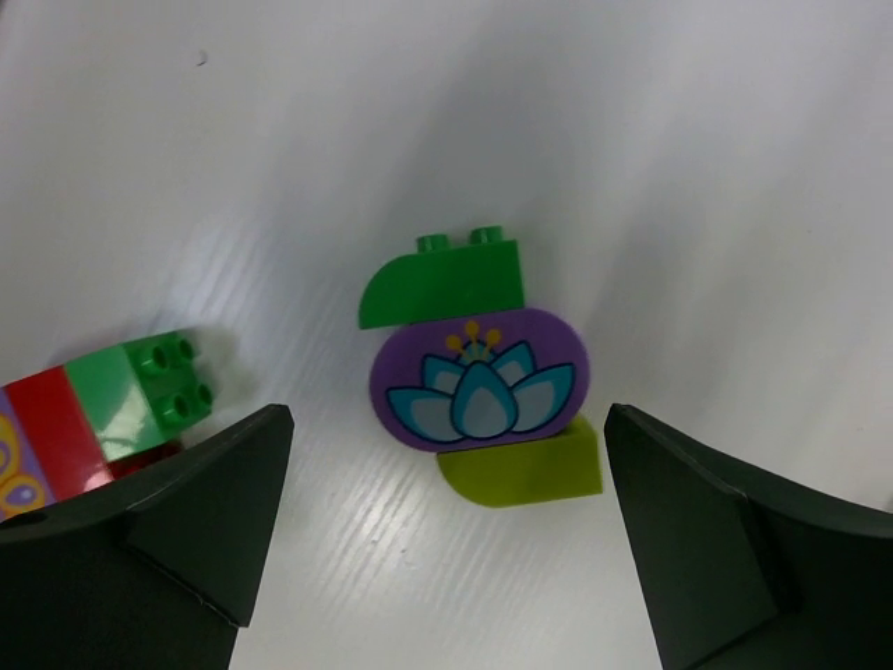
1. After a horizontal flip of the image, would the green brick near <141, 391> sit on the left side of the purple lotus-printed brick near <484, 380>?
no
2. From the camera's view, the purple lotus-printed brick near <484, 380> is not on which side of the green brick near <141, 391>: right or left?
left
